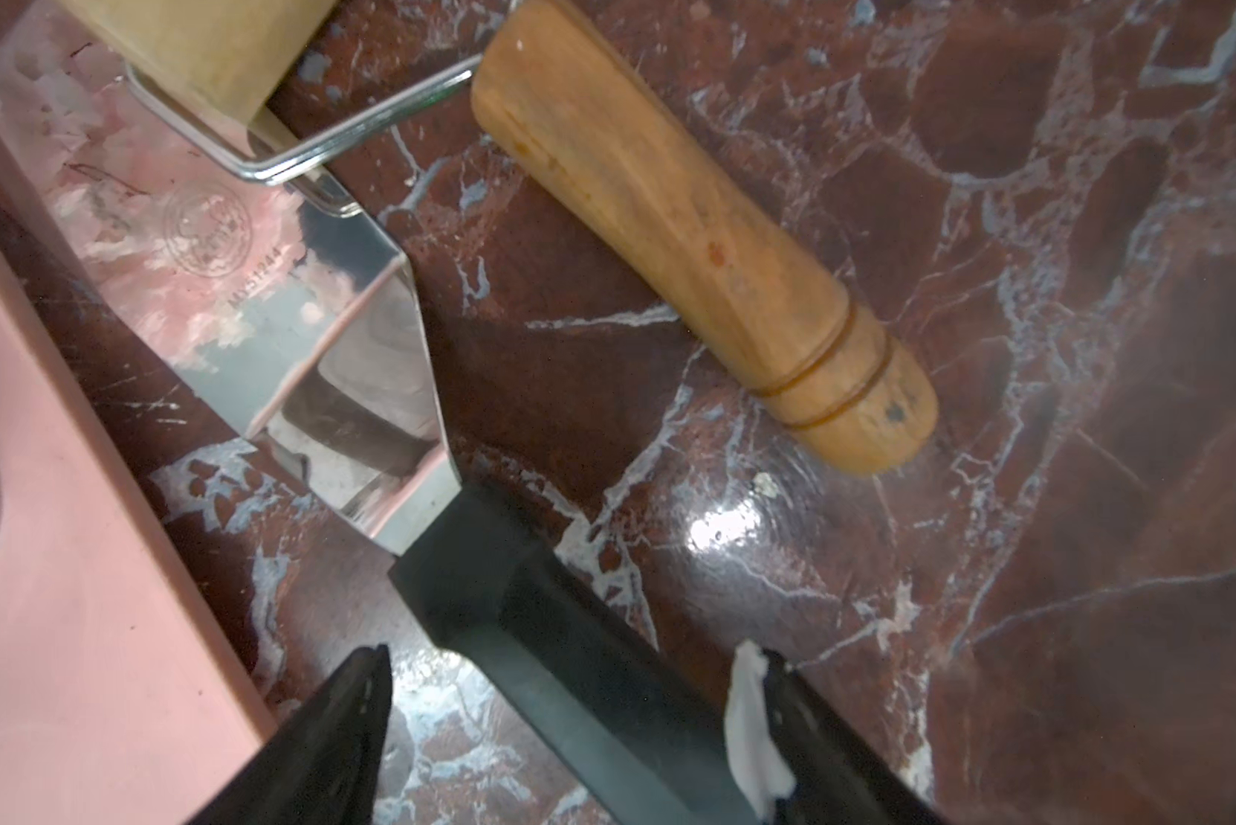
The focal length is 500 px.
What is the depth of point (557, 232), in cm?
12.5
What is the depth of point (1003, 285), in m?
0.125
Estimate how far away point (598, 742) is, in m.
0.110
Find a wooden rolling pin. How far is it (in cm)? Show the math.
Pixel: (565, 104)
Edges: (497, 34), (908, 458)
Size in pixels = sqrt((908 - 497)**2 + (458 - 34)**2) = 591 px
Physical size ~ 11.4 cm
Distance = focal length * physical size / size in pixels = 500 * 11.4 / 591 = 9.6 cm
